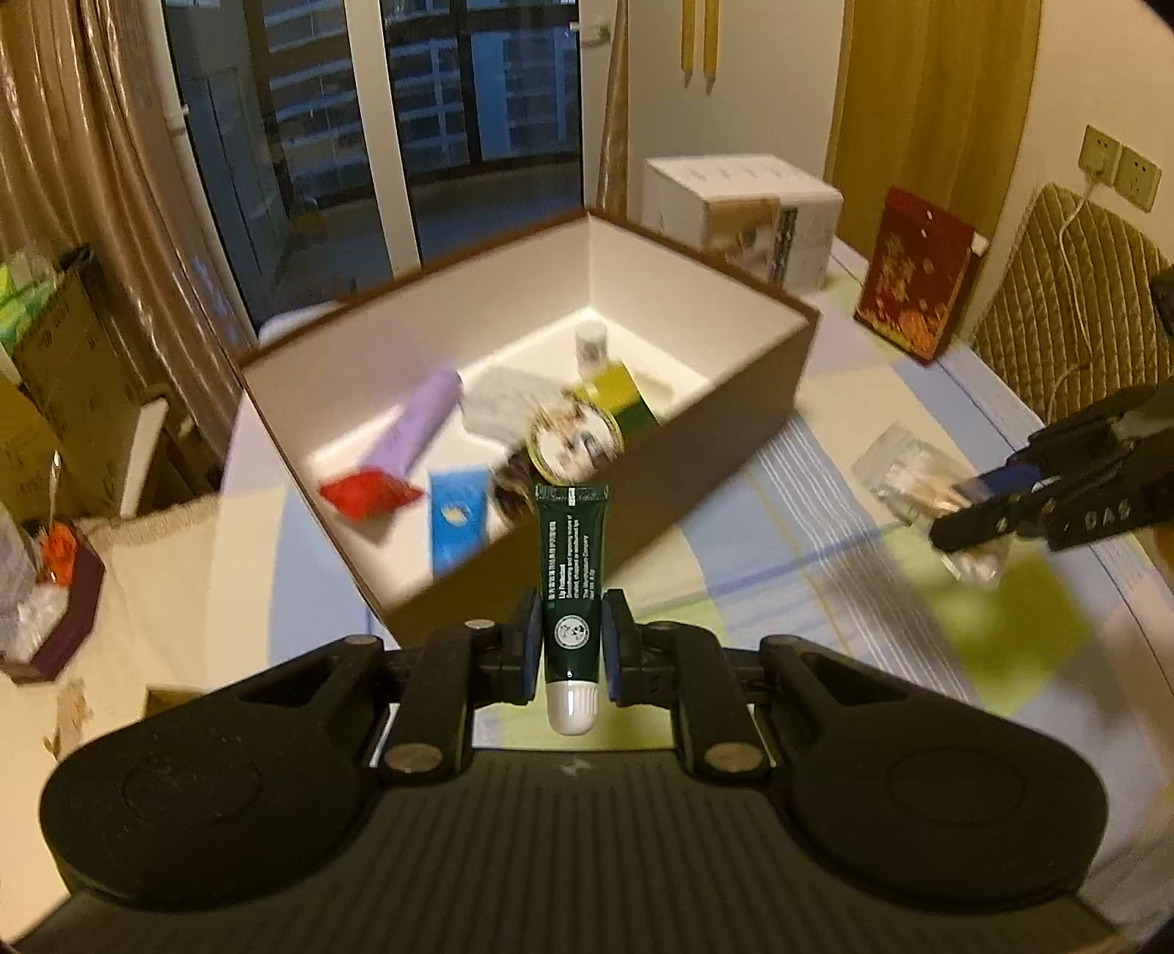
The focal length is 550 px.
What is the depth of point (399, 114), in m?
1.25
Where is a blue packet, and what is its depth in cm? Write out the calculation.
Location: (456, 522)
Edges: (428, 521), (487, 521)
Apparent size = 487 − 428 = 59 px
True size ≈ 4.1 cm
Depth = focal length × true size ÷ apparent size = 550 × 4.1 ÷ 59 = 38.2 cm
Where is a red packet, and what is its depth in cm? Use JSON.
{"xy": [367, 496], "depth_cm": 34.1}
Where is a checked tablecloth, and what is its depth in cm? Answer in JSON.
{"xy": [844, 580], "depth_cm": 32.7}
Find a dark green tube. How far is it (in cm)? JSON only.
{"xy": [571, 580], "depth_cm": 13.2}
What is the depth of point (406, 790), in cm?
5.4
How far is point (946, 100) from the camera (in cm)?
53.4
